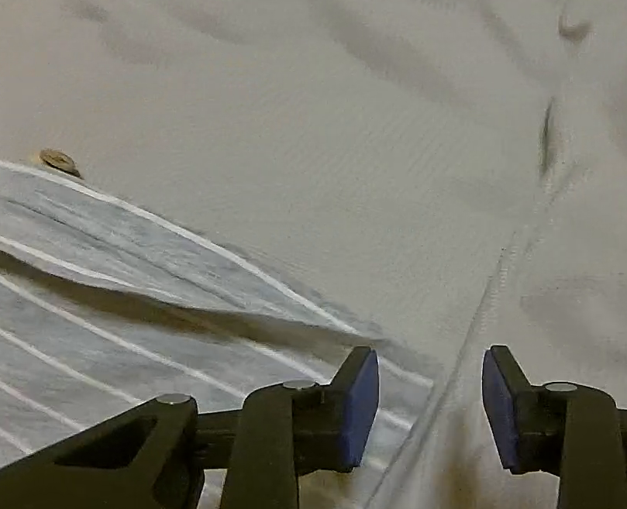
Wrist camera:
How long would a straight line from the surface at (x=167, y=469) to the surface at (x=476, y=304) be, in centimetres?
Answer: 14.5 cm
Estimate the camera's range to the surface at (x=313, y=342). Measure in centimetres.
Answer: 19.6 cm
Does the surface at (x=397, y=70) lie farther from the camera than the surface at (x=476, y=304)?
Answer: yes
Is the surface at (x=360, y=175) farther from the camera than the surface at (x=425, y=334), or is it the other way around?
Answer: the surface at (x=360, y=175)
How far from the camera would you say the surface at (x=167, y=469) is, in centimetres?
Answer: 7.6 cm
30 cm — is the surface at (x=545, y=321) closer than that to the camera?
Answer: yes
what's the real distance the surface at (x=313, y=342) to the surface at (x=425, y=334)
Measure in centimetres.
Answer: 3.9 cm
